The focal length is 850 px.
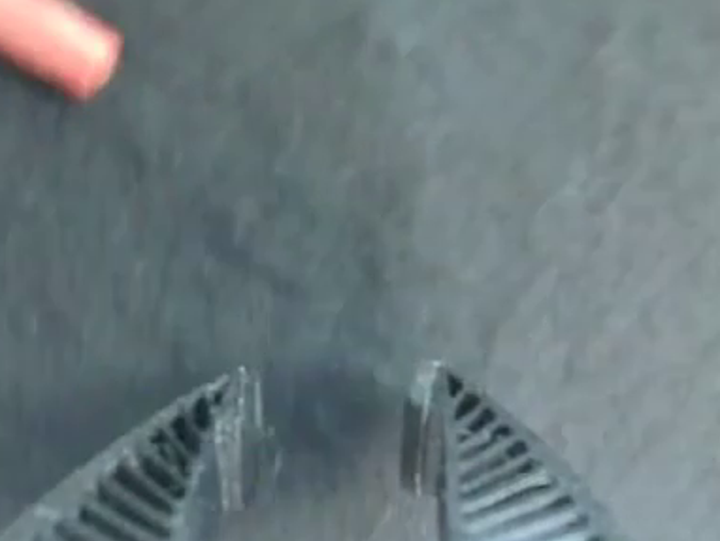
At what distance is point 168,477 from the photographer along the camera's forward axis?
107 millimetres

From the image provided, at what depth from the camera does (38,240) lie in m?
0.131

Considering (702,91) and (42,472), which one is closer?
(42,472)

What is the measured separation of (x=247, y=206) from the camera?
14.0 centimetres

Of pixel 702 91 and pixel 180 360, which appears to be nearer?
pixel 180 360

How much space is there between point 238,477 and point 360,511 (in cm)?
2.5

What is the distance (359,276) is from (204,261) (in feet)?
0.086

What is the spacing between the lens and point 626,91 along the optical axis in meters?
0.161

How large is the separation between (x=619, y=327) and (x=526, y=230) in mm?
24

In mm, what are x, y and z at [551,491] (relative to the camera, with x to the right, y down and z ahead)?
(23, 26, 103)

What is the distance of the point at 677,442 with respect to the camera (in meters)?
0.156

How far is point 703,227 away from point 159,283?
3.97 inches

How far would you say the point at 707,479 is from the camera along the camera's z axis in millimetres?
157

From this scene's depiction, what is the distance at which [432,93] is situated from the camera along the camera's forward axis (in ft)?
0.494

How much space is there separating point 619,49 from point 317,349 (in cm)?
8.0

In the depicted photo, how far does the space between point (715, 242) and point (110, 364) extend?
11.2 centimetres

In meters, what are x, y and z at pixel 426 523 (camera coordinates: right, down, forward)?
(0.011, 0.042, 0.143)

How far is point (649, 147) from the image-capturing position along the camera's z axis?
0.528ft

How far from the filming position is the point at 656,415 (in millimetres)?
156

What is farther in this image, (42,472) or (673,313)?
(673,313)

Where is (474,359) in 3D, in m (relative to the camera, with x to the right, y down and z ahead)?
(0.020, 0.015, 0.148)
